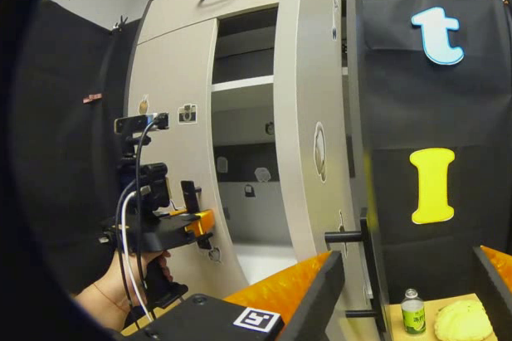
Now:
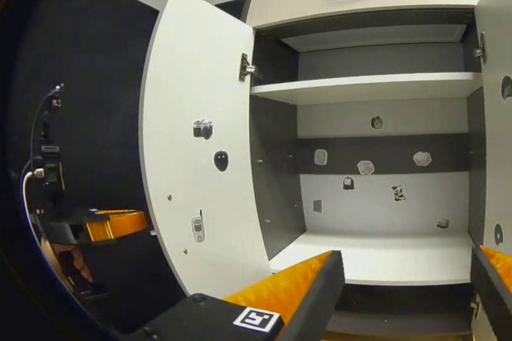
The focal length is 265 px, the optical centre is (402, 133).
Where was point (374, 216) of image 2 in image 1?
[275, 223]
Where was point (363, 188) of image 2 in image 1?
[262, 195]
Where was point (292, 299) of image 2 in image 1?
on the gripper
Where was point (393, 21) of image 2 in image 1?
[262, 23]
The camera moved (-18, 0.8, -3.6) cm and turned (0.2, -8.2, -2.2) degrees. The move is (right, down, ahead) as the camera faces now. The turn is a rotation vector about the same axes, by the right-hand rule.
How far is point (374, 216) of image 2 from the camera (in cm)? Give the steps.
Same point in image 1: (275, 223)
Lens distortion: too large to triangulate
Depth ≈ 70.8 cm
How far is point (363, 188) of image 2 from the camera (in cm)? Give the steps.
Same point in image 1: (262, 195)
Lens distortion: too large to triangulate
Depth ≈ 70.8 cm
